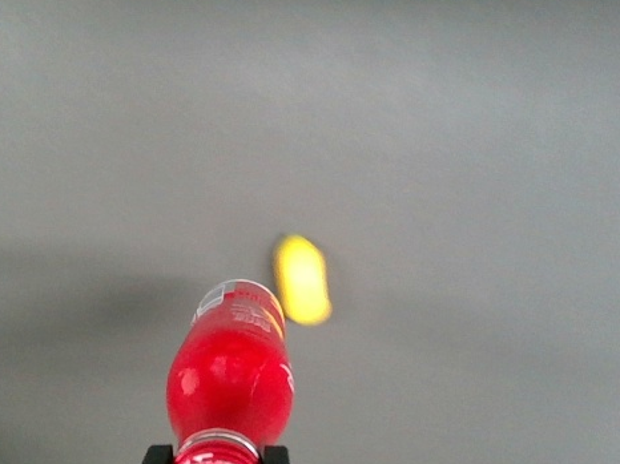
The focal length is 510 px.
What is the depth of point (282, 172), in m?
0.496
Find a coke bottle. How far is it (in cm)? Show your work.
Location: (229, 386)
Endpoints: (169, 416), (288, 416)
Size in pixels = 288 - 169 = 119 px
True size ≈ 4.4 cm
Depth = focal length × true size / size in pixels = 510 × 4.4 / 119 = 18.9 cm
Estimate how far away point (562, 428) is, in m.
0.603
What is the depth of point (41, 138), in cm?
47.6
